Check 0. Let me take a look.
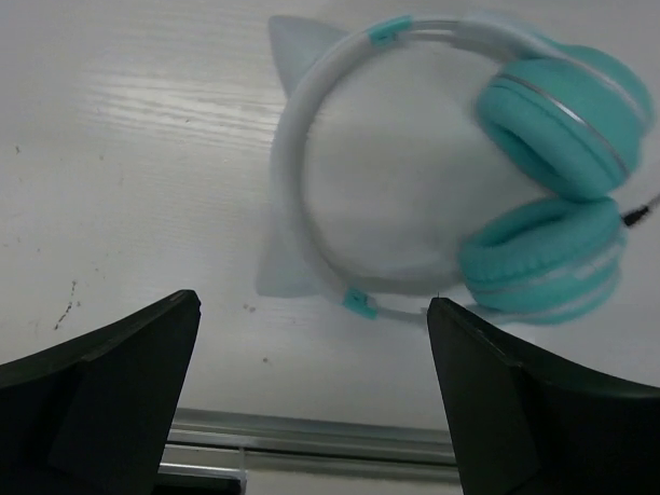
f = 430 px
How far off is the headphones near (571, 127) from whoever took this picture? 19.9 centimeters.
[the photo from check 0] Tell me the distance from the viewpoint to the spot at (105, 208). 27.1 centimeters.
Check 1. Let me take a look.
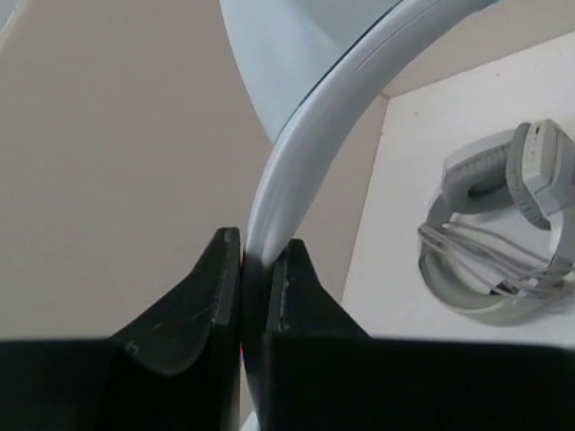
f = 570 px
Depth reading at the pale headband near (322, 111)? 11.6 centimeters.
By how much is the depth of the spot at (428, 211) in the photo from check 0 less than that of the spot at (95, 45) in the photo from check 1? 37.0 centimeters.
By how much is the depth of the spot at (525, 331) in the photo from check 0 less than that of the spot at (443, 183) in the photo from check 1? 35.2 centimeters.
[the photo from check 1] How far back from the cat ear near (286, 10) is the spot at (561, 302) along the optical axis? 45.1 centimeters.
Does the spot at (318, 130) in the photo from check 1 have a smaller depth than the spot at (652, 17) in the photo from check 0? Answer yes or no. Yes.
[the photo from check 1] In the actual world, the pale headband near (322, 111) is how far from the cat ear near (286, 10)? 2.7 centimeters.
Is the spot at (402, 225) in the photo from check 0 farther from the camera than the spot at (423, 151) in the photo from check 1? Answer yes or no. No.
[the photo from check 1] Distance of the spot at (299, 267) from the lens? 11.3 centimeters.
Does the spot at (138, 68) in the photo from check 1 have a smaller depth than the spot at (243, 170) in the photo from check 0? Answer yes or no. No.
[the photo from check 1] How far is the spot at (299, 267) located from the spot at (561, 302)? 54.3 centimeters.
